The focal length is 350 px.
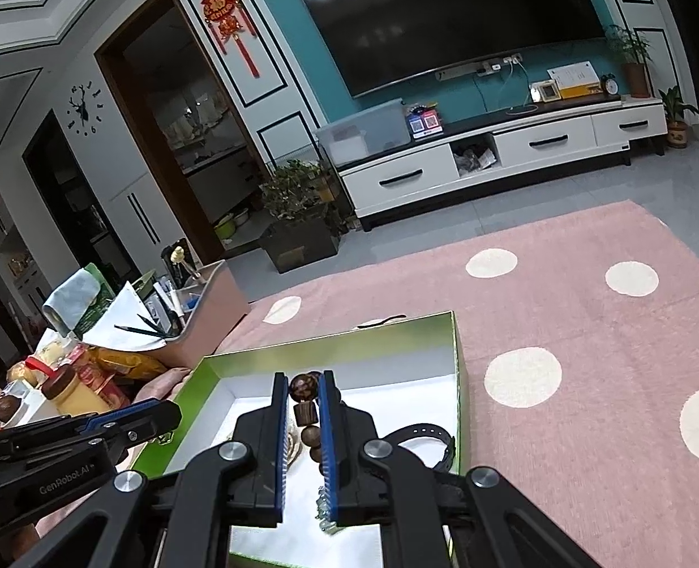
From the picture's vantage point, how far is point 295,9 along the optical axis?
1.563m

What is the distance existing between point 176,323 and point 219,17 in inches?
83.40

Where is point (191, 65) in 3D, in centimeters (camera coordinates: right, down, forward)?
(-175.3, -258.3, 318.0)

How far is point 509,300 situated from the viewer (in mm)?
368

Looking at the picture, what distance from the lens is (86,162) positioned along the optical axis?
7.535ft

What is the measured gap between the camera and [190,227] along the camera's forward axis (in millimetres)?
2567

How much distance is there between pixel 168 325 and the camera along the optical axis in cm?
50.7

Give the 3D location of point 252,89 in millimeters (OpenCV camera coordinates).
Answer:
(-569, -1220, 1867)

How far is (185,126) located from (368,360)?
4350 mm

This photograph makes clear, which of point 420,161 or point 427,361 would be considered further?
point 420,161

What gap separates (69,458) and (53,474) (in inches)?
0.44

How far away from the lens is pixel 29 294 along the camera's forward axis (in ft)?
9.218

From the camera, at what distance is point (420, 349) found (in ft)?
0.988

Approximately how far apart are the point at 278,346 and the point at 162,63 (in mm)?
4120

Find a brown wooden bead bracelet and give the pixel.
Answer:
(305, 413)

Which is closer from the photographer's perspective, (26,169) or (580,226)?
(580,226)

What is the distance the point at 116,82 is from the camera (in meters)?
1.935

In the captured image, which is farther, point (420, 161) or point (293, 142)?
point (293, 142)
